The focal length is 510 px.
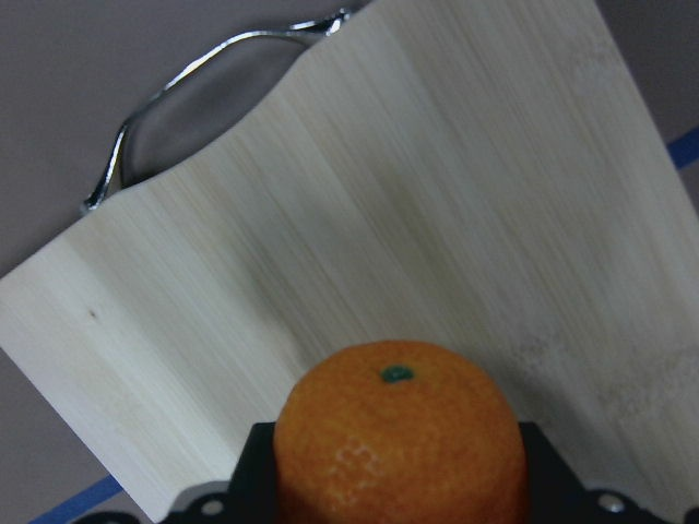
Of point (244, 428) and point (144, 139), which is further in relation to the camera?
point (244, 428)

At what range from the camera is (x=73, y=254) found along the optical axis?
19.0 centimetres

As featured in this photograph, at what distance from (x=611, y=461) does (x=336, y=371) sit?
12.7cm

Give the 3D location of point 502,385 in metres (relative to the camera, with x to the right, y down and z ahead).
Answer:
(0.055, 0.046, 0.188)

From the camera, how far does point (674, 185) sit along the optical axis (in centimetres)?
16.2

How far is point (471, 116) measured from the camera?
16.3 centimetres

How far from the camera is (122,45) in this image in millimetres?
175

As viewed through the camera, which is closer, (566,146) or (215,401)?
(566,146)

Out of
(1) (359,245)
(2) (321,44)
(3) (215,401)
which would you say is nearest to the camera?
(2) (321,44)

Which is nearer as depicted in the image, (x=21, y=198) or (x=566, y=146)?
(x=566, y=146)

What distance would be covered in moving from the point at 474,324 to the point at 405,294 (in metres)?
0.027

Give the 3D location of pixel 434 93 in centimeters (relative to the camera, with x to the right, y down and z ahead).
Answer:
(2.6, -5.4, 16.2)

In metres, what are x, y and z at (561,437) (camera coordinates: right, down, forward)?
(0.079, 0.067, 0.191)

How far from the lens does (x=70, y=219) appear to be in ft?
0.639

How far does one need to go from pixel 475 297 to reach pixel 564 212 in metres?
0.041

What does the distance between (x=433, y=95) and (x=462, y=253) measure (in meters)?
0.054

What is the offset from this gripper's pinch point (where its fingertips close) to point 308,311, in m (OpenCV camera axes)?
(-0.029, -0.040, 0.027)

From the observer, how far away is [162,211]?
18.2cm

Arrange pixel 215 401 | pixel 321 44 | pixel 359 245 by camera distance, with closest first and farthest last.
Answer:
1. pixel 321 44
2. pixel 359 245
3. pixel 215 401

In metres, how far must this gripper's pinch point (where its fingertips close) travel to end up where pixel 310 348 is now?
0.049

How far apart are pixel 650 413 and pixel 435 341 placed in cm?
8.4

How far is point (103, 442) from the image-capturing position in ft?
0.693

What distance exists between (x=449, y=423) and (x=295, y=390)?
4.4 cm

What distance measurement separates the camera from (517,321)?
7.14 inches

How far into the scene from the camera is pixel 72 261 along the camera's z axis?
19.1 cm

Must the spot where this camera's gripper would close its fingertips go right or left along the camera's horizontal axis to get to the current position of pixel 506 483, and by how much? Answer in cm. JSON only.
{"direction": "right", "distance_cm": 2.4}

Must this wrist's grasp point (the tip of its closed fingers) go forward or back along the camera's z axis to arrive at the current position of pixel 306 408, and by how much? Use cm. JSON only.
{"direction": "back", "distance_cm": 3.2}
